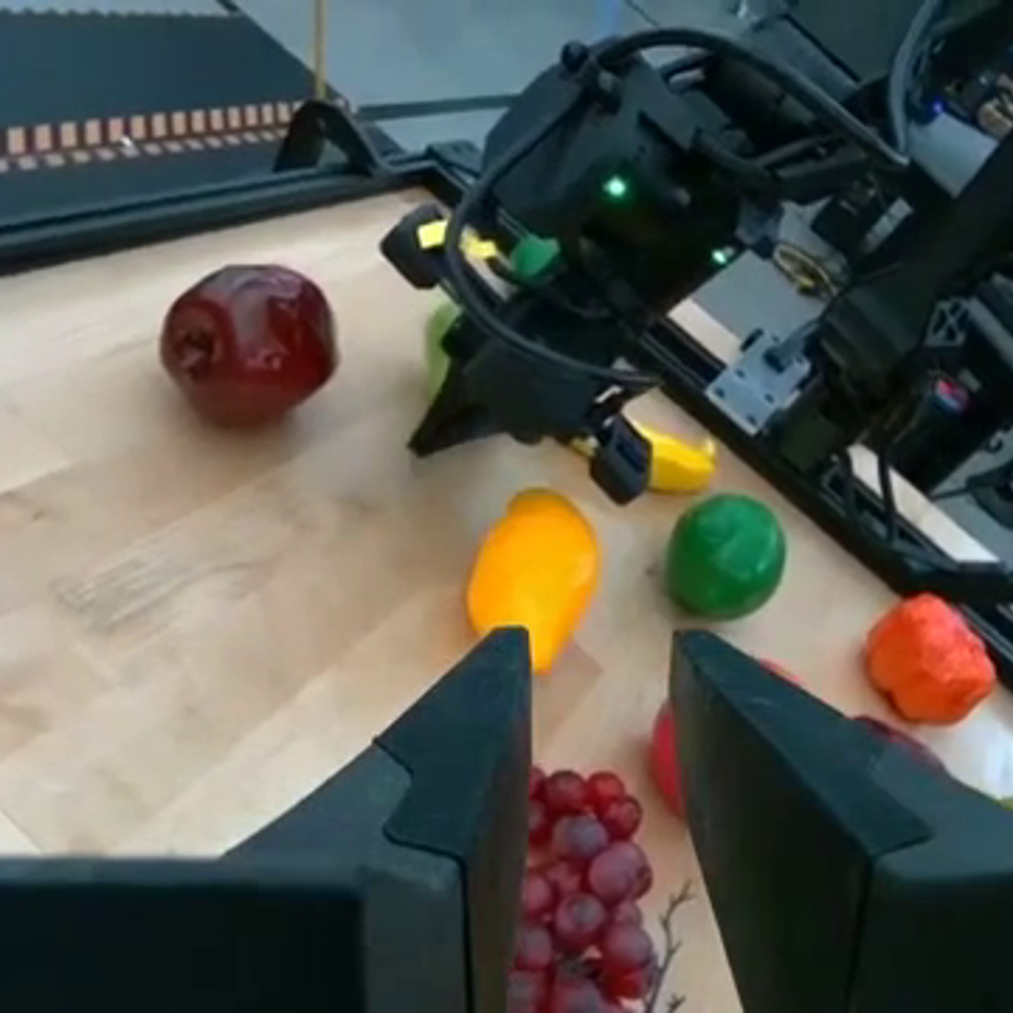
Ignore everything else; how wide is the red apple at (246, 325)? (in centimeters)
8 centimetres
Looking at this photo, what's the depth of the red apple at (246, 325)? (in centimeters)
41 centimetres
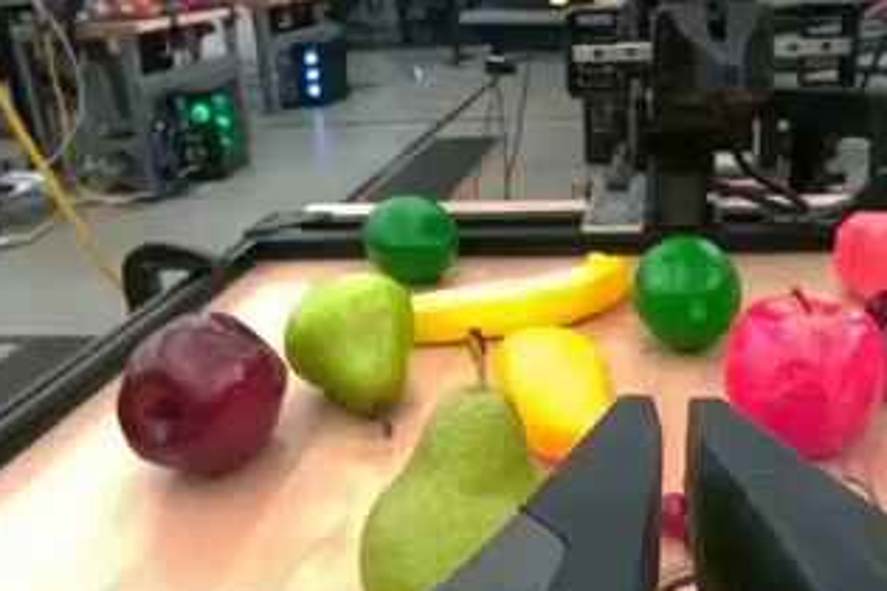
Ignore everything else; how wide is the green pear at (350, 330)? (in centimeters)
7 centimetres
Looking at this photo, what's the depth of the green pear at (350, 330)? (in centimeters)
50 centimetres
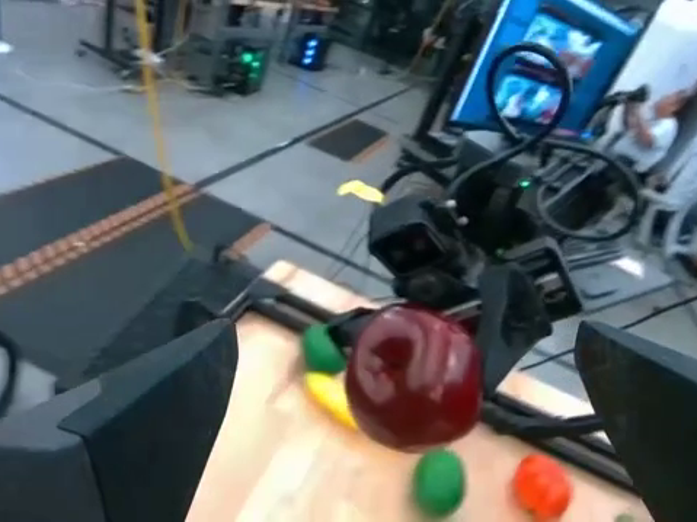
Looking at this photo, what's the depth of the red apple at (413, 361)? (in centimeters)
23 centimetres
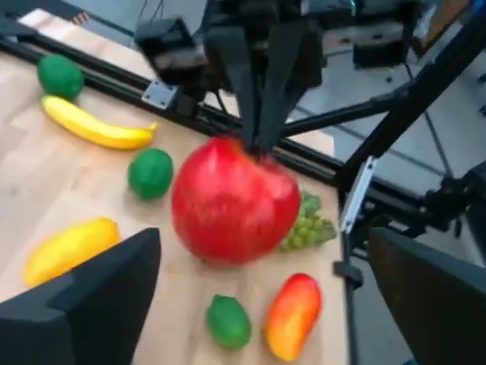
Looking at this photo, what's the depth of the red apple at (236, 197)? (in centimeters)
17 centimetres
